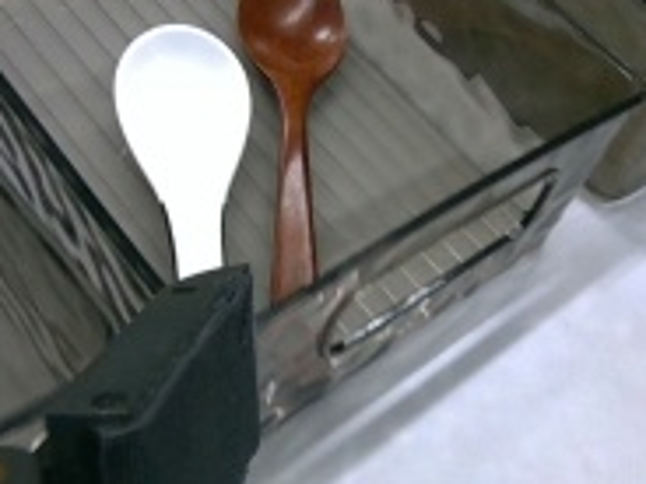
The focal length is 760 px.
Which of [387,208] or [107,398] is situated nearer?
[107,398]

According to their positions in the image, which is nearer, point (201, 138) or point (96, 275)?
point (96, 275)

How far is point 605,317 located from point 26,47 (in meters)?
0.227

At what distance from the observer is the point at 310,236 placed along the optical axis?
0.816 feet

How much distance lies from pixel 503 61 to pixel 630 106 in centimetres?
5.9

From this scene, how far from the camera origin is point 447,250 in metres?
0.225

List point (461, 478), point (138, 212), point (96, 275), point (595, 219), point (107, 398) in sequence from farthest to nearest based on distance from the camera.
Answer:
point (595, 219)
point (138, 212)
point (461, 478)
point (96, 275)
point (107, 398)

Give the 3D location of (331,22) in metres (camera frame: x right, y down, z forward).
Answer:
(0.004, -0.084, 0.296)

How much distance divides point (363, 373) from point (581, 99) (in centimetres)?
11.0

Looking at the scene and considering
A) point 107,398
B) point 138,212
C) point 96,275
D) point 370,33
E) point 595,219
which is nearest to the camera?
point 107,398

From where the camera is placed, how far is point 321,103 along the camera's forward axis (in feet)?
0.970

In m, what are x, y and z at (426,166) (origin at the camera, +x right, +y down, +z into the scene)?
(0.040, -0.028, 0.285)

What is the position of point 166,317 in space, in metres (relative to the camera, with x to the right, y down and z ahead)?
(-0.017, 0.008, 0.088)

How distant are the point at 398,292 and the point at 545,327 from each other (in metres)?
0.070

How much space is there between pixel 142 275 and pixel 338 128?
152 mm

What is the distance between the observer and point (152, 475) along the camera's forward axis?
7.0 centimetres

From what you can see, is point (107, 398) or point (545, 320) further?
point (545, 320)

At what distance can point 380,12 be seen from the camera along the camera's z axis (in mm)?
302

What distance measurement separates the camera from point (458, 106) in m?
0.287

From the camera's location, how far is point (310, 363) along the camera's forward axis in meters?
0.192

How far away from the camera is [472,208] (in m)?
0.184

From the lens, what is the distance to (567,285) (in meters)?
0.265
